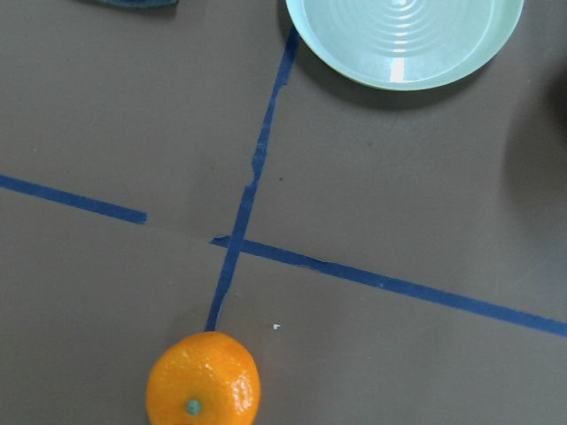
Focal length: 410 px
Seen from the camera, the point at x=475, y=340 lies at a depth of 11.8 in.
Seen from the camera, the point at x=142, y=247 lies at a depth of 12.4 in.
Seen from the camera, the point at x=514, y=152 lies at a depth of 12.4 in.
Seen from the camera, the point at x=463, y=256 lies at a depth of 12.1 in.
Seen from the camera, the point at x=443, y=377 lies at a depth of 11.7 in.
